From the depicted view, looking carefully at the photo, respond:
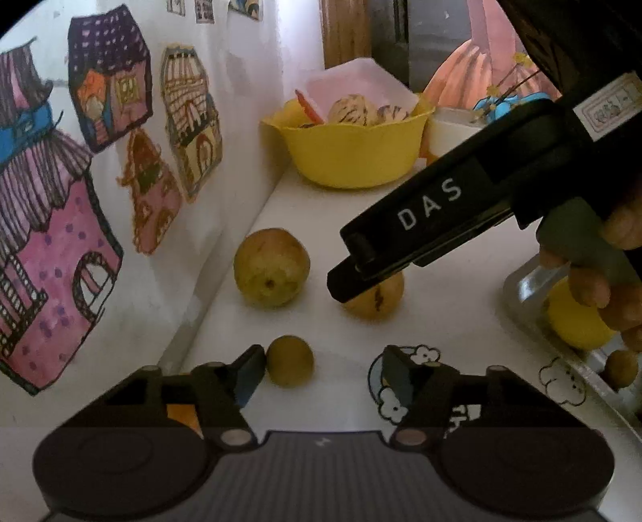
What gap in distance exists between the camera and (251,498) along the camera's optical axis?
0.04 meters

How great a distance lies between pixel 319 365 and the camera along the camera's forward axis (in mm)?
170

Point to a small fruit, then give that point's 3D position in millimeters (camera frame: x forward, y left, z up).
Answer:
(289, 360), at (148, 17, -42)

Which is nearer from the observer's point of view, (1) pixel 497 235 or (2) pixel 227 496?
(2) pixel 227 496

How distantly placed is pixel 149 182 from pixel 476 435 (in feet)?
0.52

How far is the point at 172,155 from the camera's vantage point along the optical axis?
139 mm

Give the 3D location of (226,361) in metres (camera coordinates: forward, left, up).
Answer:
(0.173, 0.060, -0.051)

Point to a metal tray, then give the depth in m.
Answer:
[533,317], 0.173 m

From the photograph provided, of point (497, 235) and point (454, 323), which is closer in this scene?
point (454, 323)

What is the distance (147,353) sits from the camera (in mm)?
123

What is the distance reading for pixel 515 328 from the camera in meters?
0.18

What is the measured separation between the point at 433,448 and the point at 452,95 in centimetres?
73.1

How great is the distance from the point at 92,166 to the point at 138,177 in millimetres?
30

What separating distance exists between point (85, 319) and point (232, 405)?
7.1cm

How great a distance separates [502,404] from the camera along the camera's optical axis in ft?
0.22

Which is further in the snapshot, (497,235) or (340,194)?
(340,194)

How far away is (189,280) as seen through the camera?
0.17 m

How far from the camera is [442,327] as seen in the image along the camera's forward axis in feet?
0.61

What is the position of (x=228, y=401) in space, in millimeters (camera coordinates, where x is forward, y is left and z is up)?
(76, 27, -35)
